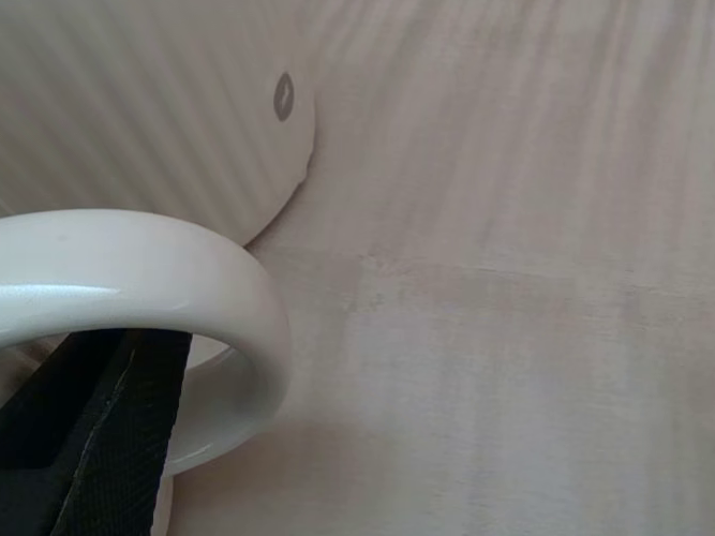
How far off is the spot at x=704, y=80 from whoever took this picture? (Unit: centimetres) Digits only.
18.0
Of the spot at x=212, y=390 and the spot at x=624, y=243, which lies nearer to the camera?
spot at x=212, y=390
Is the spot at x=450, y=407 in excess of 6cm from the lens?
yes
